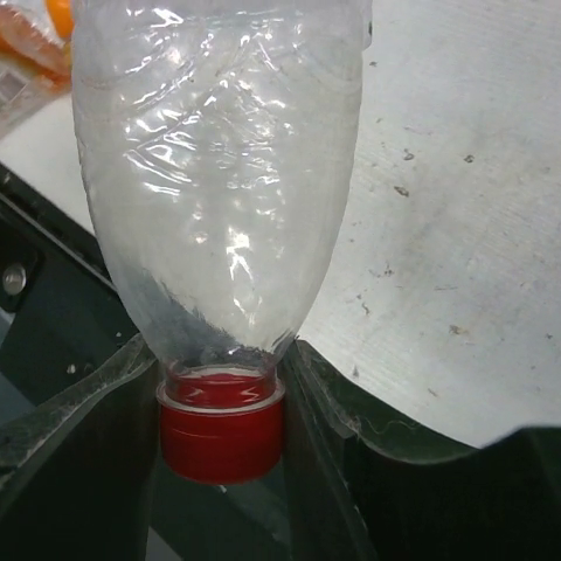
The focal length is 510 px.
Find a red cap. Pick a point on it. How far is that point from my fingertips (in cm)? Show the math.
Where the fingertips would meet: pixel (219, 342), depth: about 14.9 cm
Red cap: pixel (221, 447), depth: about 10.9 cm
Ahead = object depth - fingertip depth = 10.9 - 14.9 = -4.0 cm
Right of the fingertips: about 0.1 cm
Down from the fingertips: about 1.8 cm
Total distance = sqrt(ahead^2 + right^2 + down^2) = sqrt((-4.0)^2 + 0.1^2 + 1.8^2) = 4.4 cm
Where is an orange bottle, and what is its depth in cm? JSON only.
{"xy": [1, 73], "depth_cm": 44.6}
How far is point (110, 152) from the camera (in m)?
0.124
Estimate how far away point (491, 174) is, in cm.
31.3
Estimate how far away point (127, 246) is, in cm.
12.6
